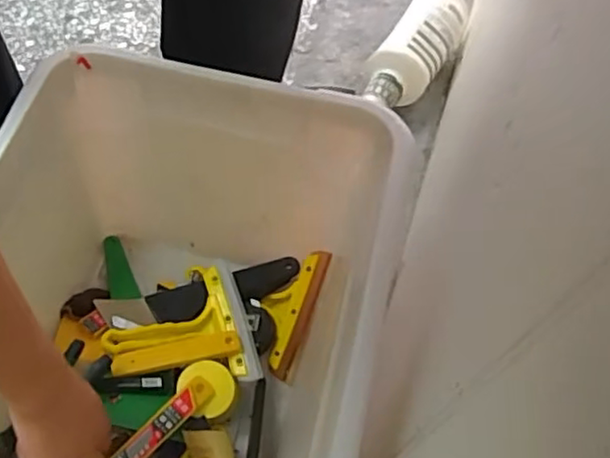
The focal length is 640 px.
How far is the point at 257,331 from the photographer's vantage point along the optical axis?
26.55 inches

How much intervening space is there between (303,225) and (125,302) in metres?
0.212

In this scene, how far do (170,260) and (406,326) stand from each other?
313mm

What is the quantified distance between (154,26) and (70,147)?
445mm

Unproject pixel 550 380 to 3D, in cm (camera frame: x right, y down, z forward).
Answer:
(9.9, 6.6, 29.2)

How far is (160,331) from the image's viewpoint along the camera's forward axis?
654 millimetres

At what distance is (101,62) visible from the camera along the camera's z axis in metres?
0.576

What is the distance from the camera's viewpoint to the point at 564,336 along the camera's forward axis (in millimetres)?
285

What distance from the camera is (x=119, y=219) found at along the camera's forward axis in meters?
0.700

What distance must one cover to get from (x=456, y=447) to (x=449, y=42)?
70.6 cm

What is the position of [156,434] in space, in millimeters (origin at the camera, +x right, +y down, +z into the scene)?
(-143, 197, 582)

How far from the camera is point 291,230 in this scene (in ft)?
2.303

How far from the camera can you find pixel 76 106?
59.5 cm

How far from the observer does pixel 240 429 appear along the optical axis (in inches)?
25.85

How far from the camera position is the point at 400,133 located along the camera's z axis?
0.561 meters

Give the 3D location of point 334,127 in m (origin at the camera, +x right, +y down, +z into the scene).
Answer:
(0.018, -0.086, 0.595)
